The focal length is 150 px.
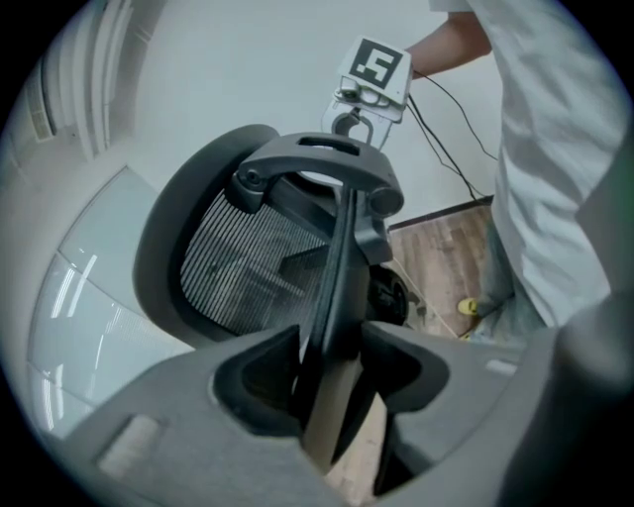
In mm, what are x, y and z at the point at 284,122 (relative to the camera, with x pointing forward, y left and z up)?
(701, 224, 766)

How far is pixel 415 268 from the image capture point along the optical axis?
954mm

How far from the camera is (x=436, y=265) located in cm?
87.2

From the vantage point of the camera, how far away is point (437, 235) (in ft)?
3.175

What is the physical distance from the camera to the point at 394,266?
1.060 m

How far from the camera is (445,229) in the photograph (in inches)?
37.28

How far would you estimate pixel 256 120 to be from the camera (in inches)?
27.40

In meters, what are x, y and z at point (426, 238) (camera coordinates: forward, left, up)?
(1.014, -0.792, 0.110)

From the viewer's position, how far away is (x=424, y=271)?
90.5 cm

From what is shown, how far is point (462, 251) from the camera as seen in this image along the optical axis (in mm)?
800

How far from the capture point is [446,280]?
2.583ft

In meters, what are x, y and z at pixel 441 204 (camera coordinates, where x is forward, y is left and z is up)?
(0.978, -0.938, 0.382)

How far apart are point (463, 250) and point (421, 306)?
490mm

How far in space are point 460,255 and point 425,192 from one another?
51.6 centimetres
